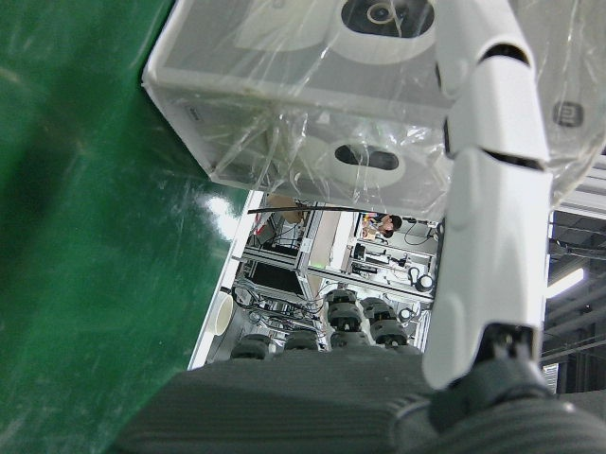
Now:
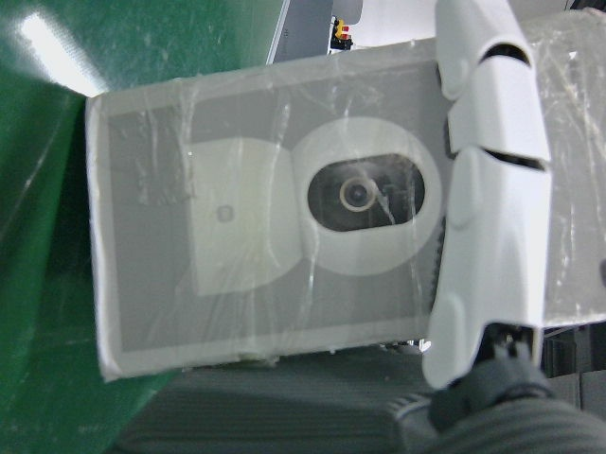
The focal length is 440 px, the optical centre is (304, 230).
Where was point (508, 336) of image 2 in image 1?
on the gripper
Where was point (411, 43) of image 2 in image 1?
out of view
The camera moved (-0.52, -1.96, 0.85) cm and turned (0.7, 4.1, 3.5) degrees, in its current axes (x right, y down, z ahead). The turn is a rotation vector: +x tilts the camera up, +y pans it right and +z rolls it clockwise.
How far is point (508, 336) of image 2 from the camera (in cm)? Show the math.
Match in image 1: it moves with the camera, so can't triangulate
Estimated depth ≈ 7.9 cm
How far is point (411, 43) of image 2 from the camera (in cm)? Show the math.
Match in image 1: out of view, so can't triangulate
Estimated depth ≈ 11.1 cm
